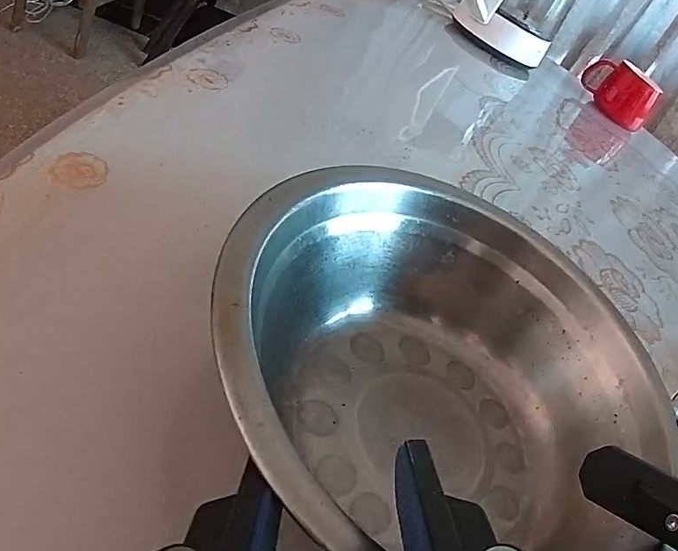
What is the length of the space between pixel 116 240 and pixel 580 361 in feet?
0.62

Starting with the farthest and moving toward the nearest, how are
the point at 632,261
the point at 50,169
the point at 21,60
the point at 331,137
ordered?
1. the point at 21,60
2. the point at 632,261
3. the point at 331,137
4. the point at 50,169

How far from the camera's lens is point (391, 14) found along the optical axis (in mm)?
564

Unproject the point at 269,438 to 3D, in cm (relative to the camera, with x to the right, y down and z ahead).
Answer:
(-1.4, 3.3, 10.5)

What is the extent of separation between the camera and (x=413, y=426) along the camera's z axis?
185 mm

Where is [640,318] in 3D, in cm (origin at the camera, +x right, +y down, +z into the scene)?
(21.1, 2.7, 33.4)

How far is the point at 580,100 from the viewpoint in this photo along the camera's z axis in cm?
69.5

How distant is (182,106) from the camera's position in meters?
0.27

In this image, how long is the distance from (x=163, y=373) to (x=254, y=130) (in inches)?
6.36

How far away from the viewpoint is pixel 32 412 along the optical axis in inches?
5.48

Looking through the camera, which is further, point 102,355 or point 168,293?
point 168,293

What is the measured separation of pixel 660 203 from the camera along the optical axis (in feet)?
1.81

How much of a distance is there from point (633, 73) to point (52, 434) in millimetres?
812

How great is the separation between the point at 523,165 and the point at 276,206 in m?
0.31

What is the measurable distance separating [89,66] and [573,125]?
1673 millimetres

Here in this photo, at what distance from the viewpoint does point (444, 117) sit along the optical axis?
408 millimetres

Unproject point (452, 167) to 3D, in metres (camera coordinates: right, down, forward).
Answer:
(0.075, -0.073, 0.350)

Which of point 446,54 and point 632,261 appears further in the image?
point 446,54

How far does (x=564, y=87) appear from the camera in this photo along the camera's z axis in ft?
2.30

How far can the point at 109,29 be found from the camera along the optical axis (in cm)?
186.8

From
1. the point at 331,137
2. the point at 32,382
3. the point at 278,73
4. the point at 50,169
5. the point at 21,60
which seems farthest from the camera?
the point at 21,60

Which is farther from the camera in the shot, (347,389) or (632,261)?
(632,261)

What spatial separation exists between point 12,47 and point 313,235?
199.4 cm
